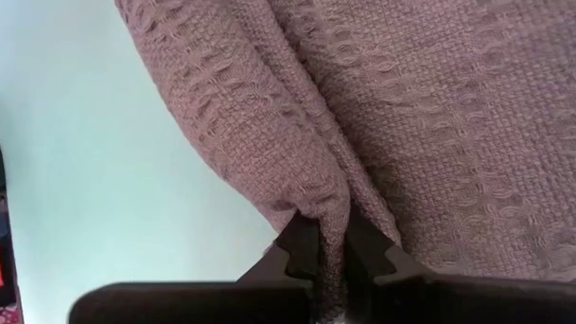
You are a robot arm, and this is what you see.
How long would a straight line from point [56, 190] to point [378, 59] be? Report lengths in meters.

0.247 m

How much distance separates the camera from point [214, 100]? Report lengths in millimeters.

103 mm

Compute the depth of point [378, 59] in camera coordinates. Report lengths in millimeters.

108 mm

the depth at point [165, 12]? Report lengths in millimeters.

111 mm

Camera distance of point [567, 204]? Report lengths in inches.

3.6 in

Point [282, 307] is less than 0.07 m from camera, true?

yes

